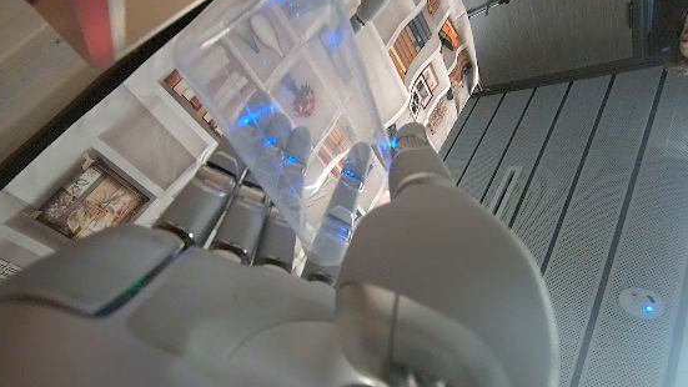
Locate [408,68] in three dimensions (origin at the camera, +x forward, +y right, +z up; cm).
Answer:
(97.0, 21.7, 39.5)

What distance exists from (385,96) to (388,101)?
0.073 ft

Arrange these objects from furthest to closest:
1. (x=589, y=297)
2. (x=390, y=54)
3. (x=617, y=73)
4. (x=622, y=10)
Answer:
(x=617, y=73)
(x=622, y=10)
(x=589, y=297)
(x=390, y=54)

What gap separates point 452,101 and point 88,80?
3.719 ft

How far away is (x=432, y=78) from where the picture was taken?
105.6cm

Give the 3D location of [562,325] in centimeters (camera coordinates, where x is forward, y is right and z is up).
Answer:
(116.2, 86.4, -48.5)

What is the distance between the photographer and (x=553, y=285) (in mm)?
1268

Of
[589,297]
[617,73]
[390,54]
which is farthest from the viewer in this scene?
[617,73]

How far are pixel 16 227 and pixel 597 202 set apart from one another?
6.451 feet

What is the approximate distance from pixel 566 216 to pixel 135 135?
1.738 meters

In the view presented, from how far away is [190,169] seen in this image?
0.578 m

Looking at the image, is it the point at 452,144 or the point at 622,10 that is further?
the point at 452,144

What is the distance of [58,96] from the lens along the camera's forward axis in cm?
39.2

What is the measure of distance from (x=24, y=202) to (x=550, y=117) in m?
2.321

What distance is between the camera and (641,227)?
1.228 meters

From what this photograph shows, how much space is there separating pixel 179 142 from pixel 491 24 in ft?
6.870

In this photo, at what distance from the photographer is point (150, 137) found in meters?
0.527

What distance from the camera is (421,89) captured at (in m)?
1.029

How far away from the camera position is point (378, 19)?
0.865 meters

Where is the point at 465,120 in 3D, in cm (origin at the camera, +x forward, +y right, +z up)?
(224.6, 93.4, 52.6)

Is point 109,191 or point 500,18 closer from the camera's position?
point 109,191

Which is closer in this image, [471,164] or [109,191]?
[109,191]

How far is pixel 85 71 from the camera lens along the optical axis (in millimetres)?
406
